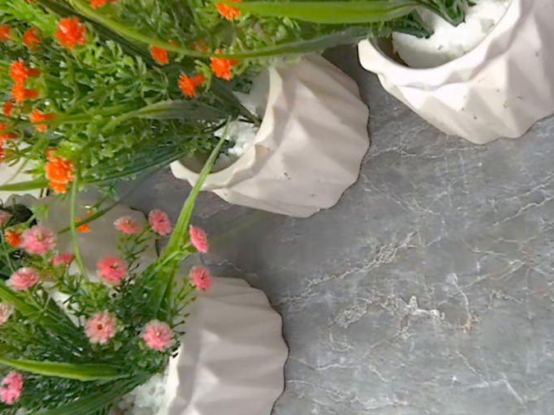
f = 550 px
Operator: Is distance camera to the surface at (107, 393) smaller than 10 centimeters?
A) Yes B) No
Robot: B) No
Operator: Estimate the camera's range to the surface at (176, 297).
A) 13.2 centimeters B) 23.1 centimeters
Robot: B) 23.1 centimeters
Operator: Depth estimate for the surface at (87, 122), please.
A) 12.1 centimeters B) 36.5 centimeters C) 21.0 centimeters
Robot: C) 21.0 centimeters
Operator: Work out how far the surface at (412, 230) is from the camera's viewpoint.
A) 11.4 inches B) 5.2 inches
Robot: A) 11.4 inches
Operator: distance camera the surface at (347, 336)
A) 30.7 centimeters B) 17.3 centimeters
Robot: A) 30.7 centimeters
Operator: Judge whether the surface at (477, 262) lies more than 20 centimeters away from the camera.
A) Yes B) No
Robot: A) Yes
